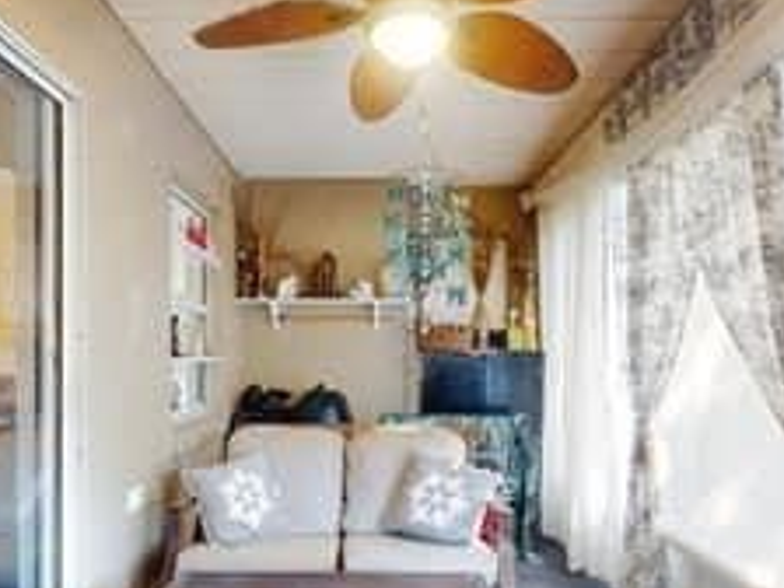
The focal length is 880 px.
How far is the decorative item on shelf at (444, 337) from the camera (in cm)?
580.5
